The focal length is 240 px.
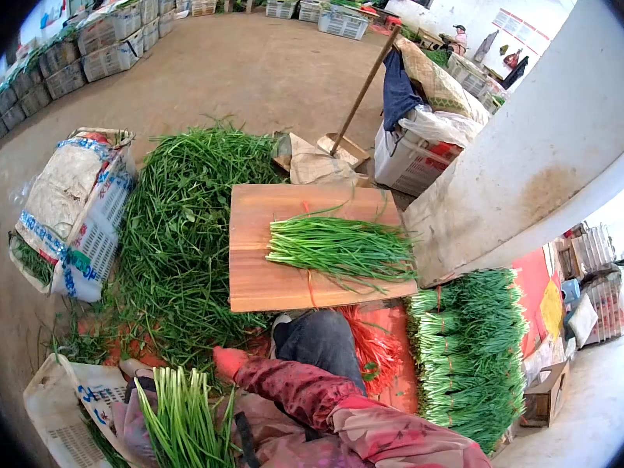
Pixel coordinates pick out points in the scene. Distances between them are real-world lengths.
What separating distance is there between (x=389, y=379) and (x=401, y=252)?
0.51m

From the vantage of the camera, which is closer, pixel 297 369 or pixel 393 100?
pixel 297 369

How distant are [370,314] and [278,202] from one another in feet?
1.91

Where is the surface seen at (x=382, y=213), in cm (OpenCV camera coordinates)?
(24.0, -7.1, 78.6)

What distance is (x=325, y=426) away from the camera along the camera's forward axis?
303 millimetres

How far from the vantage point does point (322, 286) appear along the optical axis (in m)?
0.62

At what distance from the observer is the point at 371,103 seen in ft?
5.83

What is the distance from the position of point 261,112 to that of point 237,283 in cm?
117.7

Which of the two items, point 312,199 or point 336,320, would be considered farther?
point 312,199

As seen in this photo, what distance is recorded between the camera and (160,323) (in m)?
0.71

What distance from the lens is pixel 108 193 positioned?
2.093 feet

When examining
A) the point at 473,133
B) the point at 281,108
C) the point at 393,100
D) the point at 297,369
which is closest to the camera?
the point at 297,369

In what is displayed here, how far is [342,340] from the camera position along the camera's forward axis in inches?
17.04

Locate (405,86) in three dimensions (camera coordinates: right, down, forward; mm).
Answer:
(416, -673, 878)

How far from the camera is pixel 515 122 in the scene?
1.595 ft

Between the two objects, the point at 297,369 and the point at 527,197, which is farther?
the point at 527,197

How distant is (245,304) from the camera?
570 millimetres

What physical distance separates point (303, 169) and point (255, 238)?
56.0 centimetres

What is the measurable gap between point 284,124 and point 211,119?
447 mm

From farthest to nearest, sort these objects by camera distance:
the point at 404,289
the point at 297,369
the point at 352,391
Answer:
the point at 404,289
the point at 297,369
the point at 352,391

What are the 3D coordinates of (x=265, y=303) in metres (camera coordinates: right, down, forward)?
(-0.121, 0.176, 0.588)

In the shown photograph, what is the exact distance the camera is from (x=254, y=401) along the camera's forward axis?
2.098 feet

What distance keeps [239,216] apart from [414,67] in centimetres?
97.9
